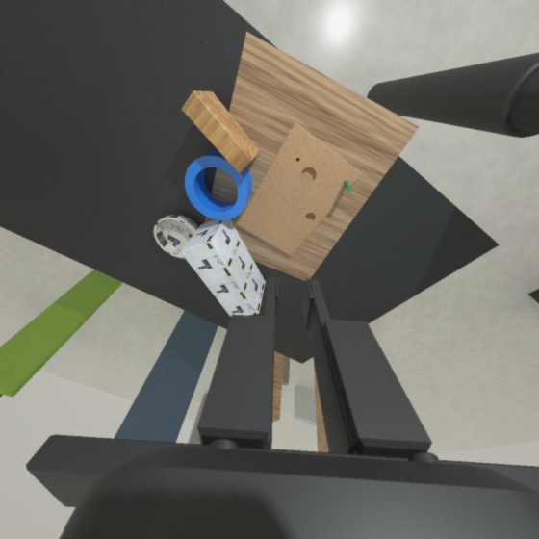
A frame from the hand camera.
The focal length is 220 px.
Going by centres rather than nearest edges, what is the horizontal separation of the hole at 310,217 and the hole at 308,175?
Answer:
7.8 centimetres.
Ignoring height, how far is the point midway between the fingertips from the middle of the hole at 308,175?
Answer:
2.8 centimetres.
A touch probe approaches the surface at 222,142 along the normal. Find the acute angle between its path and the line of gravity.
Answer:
0°.
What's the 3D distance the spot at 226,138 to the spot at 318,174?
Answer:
16.1 centimetres.
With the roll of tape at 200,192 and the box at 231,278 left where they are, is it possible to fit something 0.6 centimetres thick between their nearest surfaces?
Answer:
Yes.
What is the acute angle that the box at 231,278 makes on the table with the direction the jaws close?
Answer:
65°.
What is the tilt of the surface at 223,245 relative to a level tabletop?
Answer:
90°.
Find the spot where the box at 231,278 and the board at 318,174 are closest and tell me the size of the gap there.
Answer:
1.1 centimetres.
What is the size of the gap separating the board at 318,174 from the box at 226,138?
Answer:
2.7 centimetres.
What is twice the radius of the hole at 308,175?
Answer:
2.6 centimetres.
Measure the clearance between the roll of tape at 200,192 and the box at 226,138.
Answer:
0.7 centimetres.
